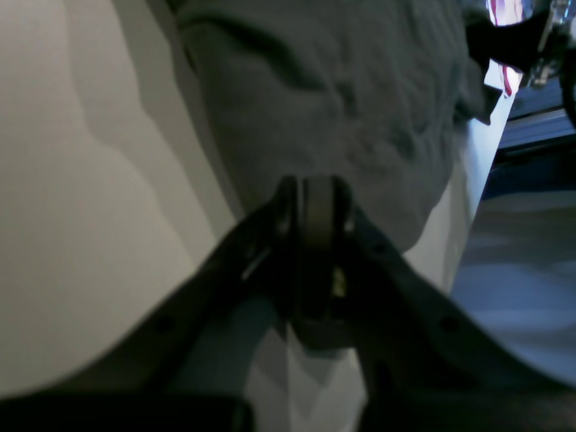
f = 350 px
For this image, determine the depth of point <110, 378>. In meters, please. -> The depth is 0.057 meters.
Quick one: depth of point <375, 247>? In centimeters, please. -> 8.4 centimeters.
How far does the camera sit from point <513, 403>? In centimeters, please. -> It's 4.1 centimeters away.
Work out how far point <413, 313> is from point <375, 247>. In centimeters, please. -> 2.2 centimeters
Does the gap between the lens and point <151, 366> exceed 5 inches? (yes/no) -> No.
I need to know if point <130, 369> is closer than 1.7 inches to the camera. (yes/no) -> No.
